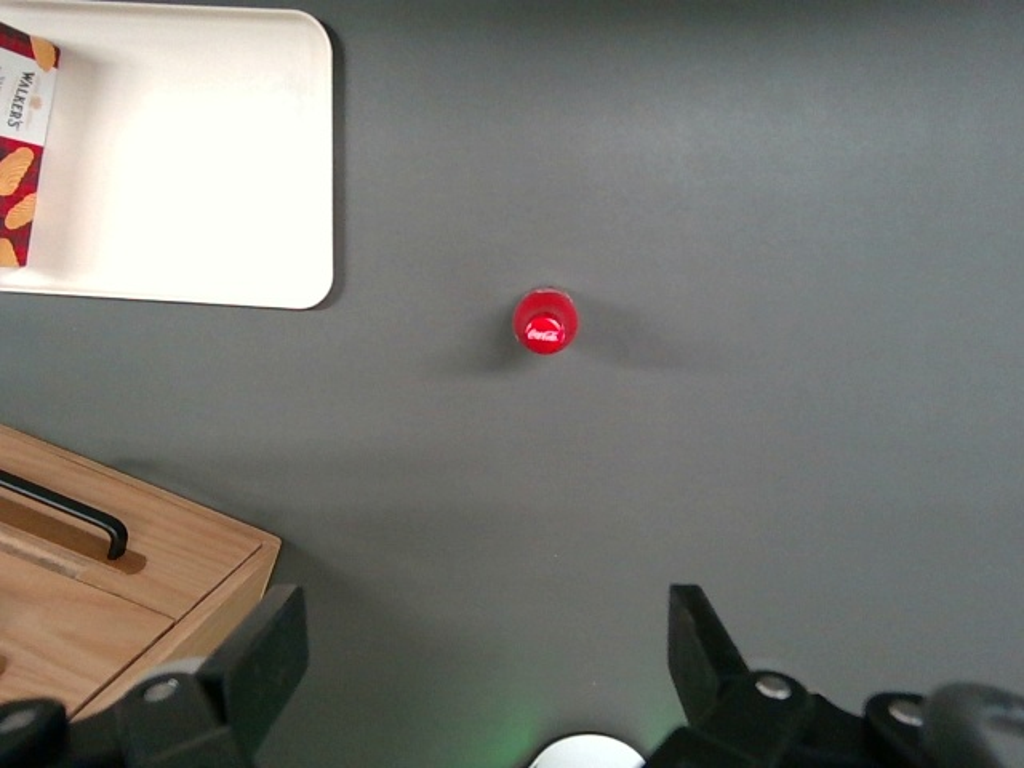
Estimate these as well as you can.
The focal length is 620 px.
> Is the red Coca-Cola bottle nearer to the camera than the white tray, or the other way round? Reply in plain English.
That would be the red Coca-Cola bottle.
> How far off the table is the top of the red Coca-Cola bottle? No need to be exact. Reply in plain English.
It reaches 176 millimeters.
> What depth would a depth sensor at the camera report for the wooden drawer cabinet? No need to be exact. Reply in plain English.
Somewhere near 450 millimeters.
